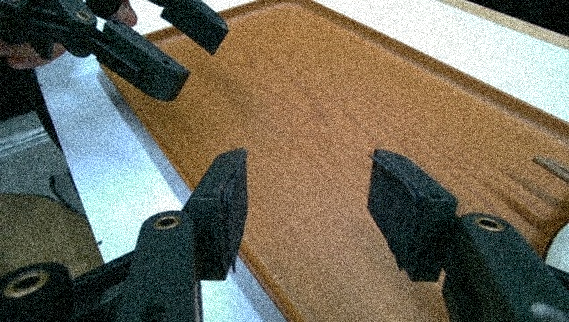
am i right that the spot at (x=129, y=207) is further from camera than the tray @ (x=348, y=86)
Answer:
no
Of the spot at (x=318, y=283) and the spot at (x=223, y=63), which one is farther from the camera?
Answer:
spot at (x=223, y=63)
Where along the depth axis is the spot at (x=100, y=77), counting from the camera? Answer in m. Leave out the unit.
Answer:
0.28
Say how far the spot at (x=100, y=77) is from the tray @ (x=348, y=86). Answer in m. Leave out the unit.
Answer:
0.24
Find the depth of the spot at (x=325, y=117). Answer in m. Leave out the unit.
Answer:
0.25
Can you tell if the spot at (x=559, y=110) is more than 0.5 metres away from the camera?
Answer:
no
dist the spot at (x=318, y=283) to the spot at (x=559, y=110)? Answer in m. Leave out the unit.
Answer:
0.28
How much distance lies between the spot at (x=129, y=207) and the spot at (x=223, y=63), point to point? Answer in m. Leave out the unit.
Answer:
0.17
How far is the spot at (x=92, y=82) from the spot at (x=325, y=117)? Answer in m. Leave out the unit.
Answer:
0.22
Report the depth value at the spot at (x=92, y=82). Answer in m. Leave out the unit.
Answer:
0.27
